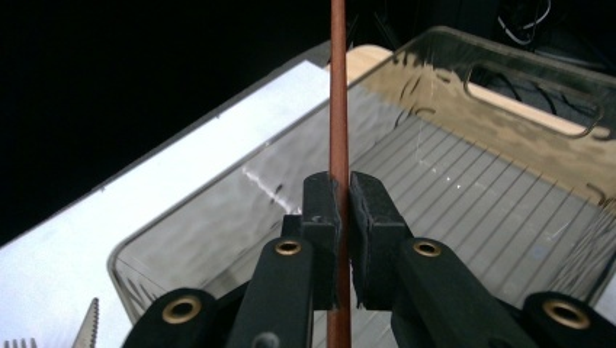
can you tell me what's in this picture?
a black two-fingered gripper holds a thin reddish-brown stick over a see-through plastic bin on a white surface, with the tips of a fork and a serrated knife at the lower left.
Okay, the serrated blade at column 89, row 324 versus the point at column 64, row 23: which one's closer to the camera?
the serrated blade at column 89, row 324
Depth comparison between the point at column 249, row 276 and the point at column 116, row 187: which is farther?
the point at column 116, row 187
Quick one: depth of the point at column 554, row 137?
approximately 217 mm
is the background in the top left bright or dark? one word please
dark
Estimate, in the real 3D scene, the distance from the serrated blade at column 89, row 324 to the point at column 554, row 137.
approximately 337 mm
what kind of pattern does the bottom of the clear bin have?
it has parallel straight lines running across it.
